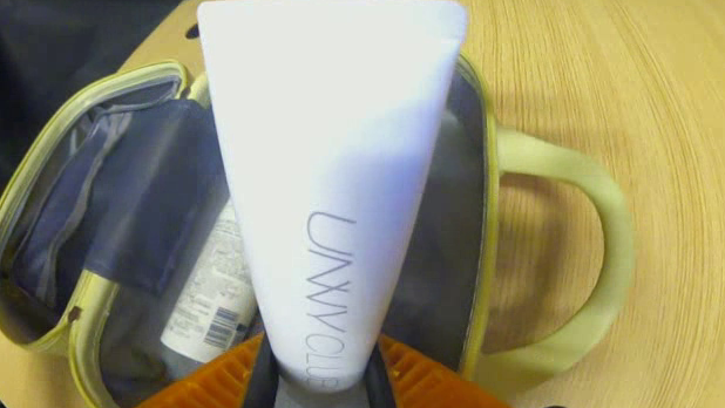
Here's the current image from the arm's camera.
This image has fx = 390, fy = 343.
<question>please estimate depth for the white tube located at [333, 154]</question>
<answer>2.5 in</answer>
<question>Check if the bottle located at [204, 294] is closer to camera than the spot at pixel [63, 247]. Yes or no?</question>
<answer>Yes</answer>
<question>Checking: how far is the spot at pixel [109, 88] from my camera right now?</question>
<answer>11.6 in</answer>
